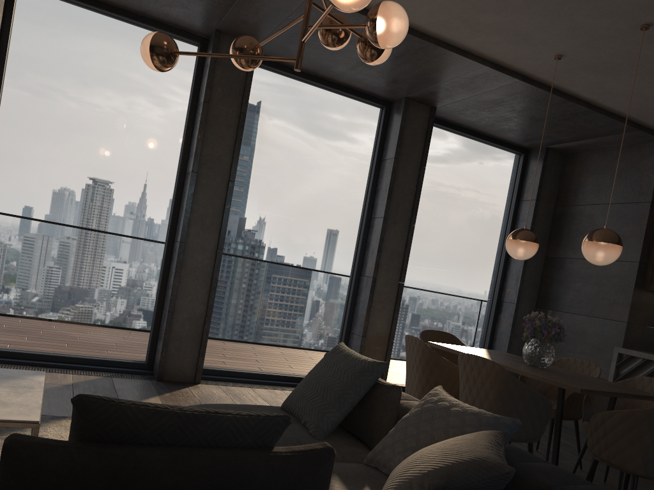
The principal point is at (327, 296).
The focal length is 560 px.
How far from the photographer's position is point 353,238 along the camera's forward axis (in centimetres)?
580

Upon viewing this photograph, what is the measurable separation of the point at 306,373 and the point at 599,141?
12.7ft

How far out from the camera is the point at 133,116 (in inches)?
189

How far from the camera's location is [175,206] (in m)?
4.98

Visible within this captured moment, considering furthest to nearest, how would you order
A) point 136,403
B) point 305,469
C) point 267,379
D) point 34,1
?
point 267,379, point 34,1, point 305,469, point 136,403

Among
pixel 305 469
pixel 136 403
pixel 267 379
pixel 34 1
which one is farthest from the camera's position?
pixel 267 379

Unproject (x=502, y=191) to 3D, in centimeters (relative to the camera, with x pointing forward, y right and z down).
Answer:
(655, 204, -122)

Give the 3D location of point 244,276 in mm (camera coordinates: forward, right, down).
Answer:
(5358, -780, -191)

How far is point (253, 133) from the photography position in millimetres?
5245

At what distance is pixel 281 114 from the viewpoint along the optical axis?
5337mm

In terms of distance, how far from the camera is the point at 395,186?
5.63m

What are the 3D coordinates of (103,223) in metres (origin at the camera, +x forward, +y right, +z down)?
(4.78, -1.90, -0.62)

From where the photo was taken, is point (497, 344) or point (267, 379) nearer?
point (267, 379)

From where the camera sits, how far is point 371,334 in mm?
5700

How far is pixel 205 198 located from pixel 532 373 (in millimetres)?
2996

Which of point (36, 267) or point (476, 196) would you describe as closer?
point (36, 267)

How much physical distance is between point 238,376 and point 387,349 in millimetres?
1535

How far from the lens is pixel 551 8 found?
3574mm

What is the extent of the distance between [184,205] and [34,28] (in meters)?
1.75

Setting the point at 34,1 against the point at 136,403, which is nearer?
the point at 136,403

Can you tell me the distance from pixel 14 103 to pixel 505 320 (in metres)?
5.30

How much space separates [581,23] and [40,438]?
3.96 meters

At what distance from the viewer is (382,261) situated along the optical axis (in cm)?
566
